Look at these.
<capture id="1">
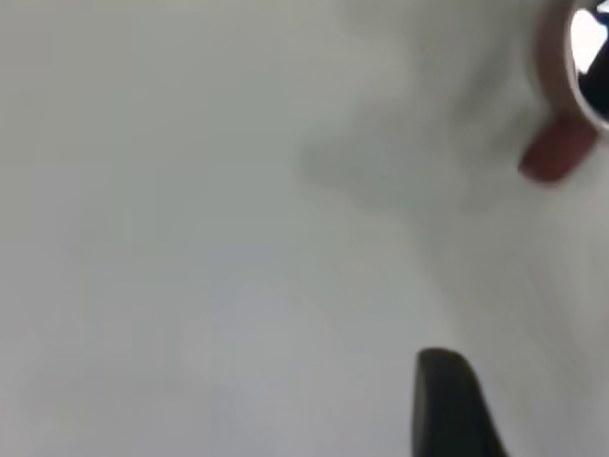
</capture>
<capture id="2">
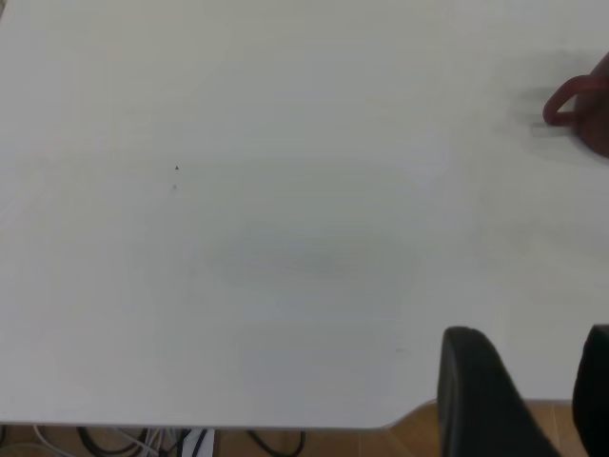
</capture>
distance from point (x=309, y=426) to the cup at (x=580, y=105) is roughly 374 mm
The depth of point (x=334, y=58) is 623 mm.
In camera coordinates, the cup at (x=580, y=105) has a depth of 537 mm.
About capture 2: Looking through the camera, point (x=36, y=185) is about 563 mm away.
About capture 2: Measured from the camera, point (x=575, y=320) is 484 mm away.
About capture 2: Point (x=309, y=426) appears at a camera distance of 453 mm.
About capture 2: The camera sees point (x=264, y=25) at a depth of 649 mm.
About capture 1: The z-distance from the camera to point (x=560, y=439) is 477 mm.
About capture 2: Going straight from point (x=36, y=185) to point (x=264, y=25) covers 294 mm.
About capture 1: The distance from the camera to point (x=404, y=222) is 468 mm.
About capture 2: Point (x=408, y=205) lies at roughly 539 mm from the camera.
